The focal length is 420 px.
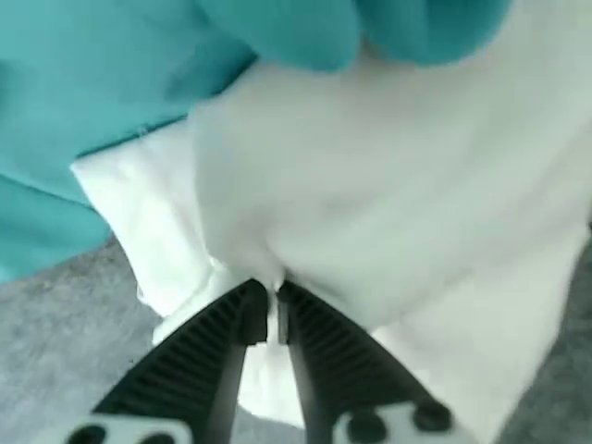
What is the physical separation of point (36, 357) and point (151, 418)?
0.403 ft

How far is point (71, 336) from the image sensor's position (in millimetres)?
163

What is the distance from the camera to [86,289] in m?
0.152

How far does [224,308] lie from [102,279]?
0.208ft

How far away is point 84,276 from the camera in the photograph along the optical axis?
0.149 m

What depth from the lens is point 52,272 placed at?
14.8 cm

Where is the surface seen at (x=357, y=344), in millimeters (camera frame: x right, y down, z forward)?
(16, 29, 97)

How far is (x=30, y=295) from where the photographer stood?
0.152 m

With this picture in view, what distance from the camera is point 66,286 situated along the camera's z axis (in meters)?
0.150

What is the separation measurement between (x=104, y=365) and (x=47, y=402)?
0.038 metres

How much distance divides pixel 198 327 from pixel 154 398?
0.075 ft

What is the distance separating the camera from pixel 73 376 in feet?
0.577

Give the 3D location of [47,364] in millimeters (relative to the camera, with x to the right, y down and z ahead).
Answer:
(-97, 59, 172)

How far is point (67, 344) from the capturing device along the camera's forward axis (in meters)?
0.166
